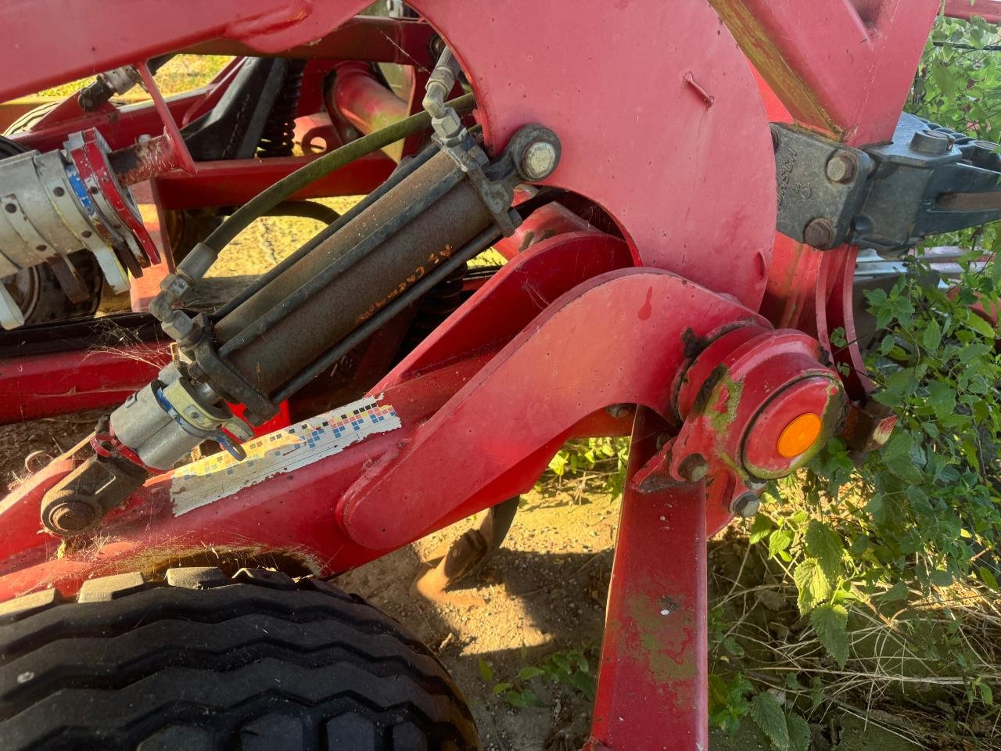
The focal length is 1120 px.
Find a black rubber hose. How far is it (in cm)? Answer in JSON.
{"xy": [321, 170], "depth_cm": 128.1}
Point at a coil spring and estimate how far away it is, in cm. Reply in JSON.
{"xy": [283, 114], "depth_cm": 249.4}
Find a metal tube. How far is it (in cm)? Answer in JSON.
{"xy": [353, 279], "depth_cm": 125.0}
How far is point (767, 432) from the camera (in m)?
1.391
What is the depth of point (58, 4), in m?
1.017
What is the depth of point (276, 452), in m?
1.377
